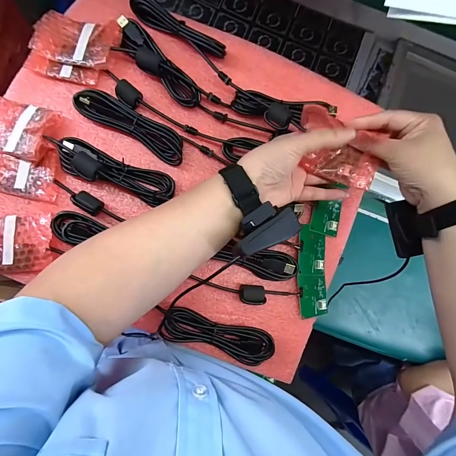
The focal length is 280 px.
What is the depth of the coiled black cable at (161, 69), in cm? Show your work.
Opposite edges: (117, 22), (198, 105)
True size ≈ 15.3 cm
Apparent size = √((198 - 117)² + (105 - 22)²) = 116 px
Depth = focal length · true size / apparent size = 280 · 15.3 / 116 = 36.9 cm
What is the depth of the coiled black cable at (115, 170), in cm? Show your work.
Opposite edges: (43, 136), (175, 190)
True size ≈ 17.6 cm
Apparent size = √((175 - 43)² + (190 - 136)²) = 143 px
Depth = focal length · true size / apparent size = 280 · 17.6 / 143 = 34.5 cm
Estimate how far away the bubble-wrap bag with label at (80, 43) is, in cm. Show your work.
Opposite edges: (33, 33), (118, 45)
True size ≈ 11.1 cm
Apparent size = √((118 - 33)² + (45 - 33)²) = 86 px
Depth = focal length · true size / apparent size = 280 · 11.1 / 86 = 36.1 cm
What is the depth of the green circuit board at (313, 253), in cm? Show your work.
Opposite edges: (308, 224), (306, 275)
True size ≈ 7.0 cm
Apparent size = √((308 - 306)² + (275 - 224)²) = 51 px
Depth = focal length · true size / apparent size = 280 · 7.0 / 51 = 38.4 cm
